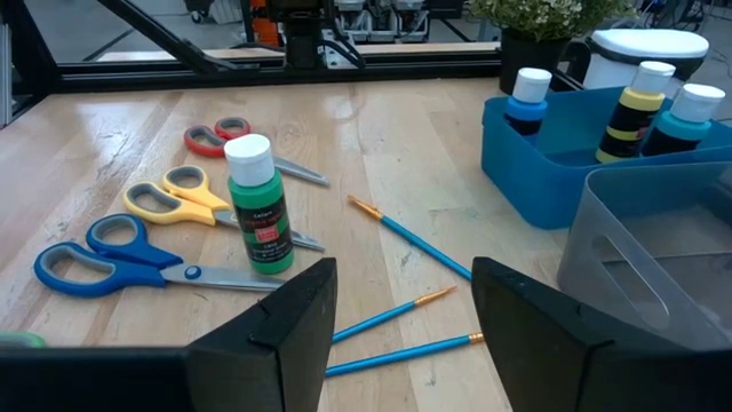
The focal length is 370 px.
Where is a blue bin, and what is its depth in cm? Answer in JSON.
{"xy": [538, 182], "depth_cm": 28.6}
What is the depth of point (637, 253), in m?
0.182
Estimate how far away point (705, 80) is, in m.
2.714
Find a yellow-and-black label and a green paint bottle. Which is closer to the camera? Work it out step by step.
Yellow-and-black label: pixel (641, 105), depth ≈ 33.7 cm
Green paint bottle: pixel (256, 205), depth ≈ 22.8 cm
Depths: 22.8 < 33.7
Closer: green paint bottle
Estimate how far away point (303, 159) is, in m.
0.391
